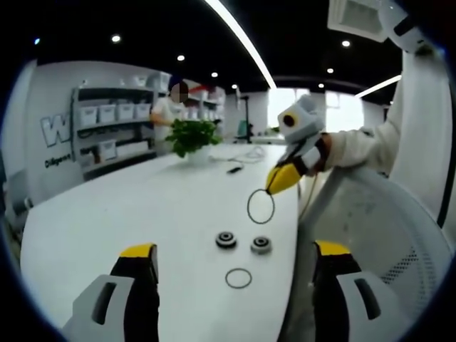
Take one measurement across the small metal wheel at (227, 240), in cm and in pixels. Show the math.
Actual size ≈ 4.2 cm
Edges: (215, 240), (236, 240)
Size in pixels = 236 − 215 = 21 px
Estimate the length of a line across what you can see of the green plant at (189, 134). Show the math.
Actual size ≈ 28.5 cm
Edges: (171, 141), (214, 125)
Size in pixels = √((214 − 171)² + (141 − 125)²) = 46 px
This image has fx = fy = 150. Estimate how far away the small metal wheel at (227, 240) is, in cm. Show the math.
Depth = focal length × actual size / size in pixels = 150 × 4.2 / 21 = 30.0 cm
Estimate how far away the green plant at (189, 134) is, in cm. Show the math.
Depth = focal length × actual size / size in pixels = 150 × 28.5 / 46 = 92.9 cm
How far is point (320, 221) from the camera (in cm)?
29.4
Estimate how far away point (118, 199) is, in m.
0.486
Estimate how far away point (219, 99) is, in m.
4.557
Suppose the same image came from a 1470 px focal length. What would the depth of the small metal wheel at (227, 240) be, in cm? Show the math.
Depth = focal length × actual size / size in pixels = 1470 × 4.2 / 21 = 294.0 cm
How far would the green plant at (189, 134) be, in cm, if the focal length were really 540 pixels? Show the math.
Depth = focal length × actual size / size in pixels = 540 × 28.5 / 46 = 334.6 cm
